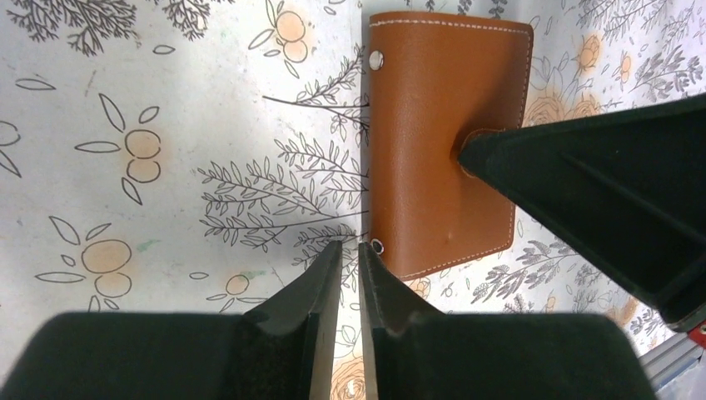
Query: Distance of the surface at (226,247) from the lens? [cm] Reply in plain English.
Result: 12.8 centimeters.
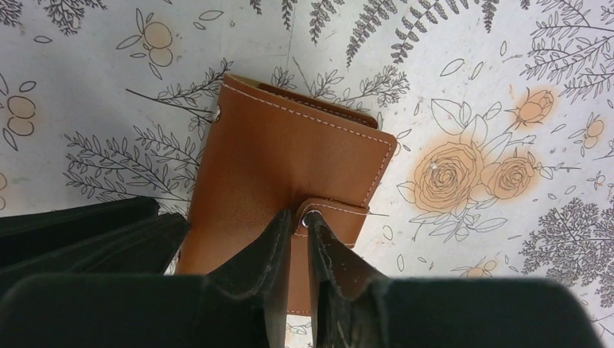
Query: Distance of the surface at (603,332) from the lens? [cm] Reply in plain English.
Result: 27.5 centimeters.
